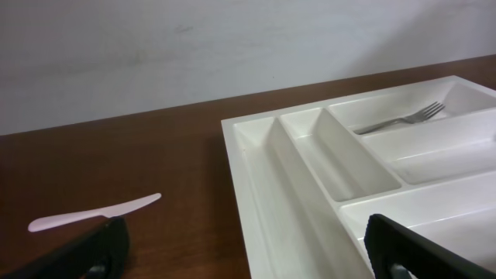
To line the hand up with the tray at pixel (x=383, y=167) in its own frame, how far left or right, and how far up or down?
0.153 meters to the right / 0.082 meters down
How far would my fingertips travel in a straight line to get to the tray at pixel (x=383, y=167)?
0.245 meters
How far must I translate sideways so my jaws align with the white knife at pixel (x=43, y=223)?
0.278 meters to the left
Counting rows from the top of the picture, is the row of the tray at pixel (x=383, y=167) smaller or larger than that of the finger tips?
Smaller
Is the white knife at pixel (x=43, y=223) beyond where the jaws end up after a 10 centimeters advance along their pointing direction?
Yes
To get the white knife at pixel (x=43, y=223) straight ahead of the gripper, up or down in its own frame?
Down
